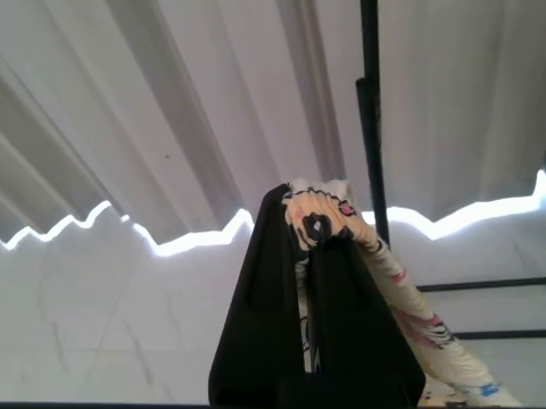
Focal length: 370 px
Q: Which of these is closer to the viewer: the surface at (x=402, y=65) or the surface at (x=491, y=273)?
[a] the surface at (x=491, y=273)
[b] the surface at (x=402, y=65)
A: [b]
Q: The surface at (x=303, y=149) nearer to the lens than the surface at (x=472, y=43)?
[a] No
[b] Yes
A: [a]
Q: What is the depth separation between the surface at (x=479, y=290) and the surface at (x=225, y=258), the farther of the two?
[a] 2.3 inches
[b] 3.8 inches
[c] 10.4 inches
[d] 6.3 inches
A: [c]
